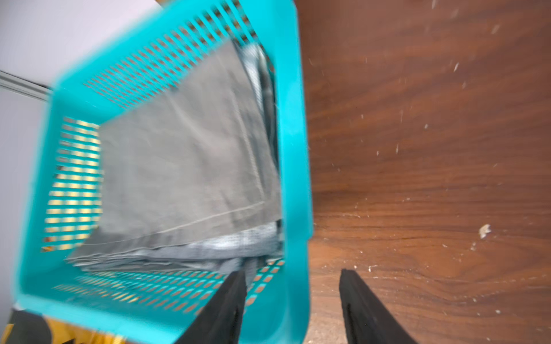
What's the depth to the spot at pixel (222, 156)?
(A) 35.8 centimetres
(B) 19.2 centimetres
B
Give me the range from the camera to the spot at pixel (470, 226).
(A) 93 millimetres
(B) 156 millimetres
B
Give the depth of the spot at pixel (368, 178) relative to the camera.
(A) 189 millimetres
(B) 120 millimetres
A
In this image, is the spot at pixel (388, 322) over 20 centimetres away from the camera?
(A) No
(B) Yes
A
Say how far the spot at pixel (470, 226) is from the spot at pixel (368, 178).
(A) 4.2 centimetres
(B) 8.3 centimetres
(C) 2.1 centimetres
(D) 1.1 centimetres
B
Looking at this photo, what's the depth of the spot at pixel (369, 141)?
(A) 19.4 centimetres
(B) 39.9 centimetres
A
